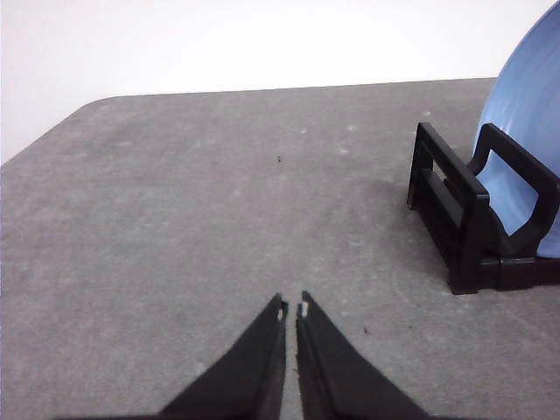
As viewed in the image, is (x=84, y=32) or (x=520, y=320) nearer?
(x=520, y=320)

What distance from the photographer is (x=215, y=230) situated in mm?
361

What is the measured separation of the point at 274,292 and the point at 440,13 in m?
0.57

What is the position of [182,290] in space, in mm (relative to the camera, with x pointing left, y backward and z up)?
(82, -299, -61)

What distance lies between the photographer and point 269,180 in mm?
433

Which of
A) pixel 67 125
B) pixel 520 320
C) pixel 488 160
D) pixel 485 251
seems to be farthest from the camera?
pixel 67 125

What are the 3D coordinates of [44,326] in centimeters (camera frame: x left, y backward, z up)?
(17.1, -27.7, -8.2)

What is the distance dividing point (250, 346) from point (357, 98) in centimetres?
60.1

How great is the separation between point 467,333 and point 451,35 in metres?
0.57

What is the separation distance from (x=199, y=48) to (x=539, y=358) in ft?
2.14

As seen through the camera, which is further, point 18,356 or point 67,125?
point 67,125

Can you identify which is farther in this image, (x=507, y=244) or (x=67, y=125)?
(x=67, y=125)

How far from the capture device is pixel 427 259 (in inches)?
12.24

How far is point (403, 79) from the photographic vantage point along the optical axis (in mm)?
698

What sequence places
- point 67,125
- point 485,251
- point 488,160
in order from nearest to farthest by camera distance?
point 485,251, point 488,160, point 67,125

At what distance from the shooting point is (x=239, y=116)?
608 millimetres

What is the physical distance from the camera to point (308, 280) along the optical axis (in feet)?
0.98

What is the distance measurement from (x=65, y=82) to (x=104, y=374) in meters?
0.64

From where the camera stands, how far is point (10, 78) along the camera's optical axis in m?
0.70

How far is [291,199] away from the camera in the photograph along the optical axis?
0.40 metres

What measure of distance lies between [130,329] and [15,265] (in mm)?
144

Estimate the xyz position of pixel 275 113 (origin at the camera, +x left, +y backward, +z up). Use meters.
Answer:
(0.025, -0.609, 0.147)

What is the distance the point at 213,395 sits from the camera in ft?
0.24
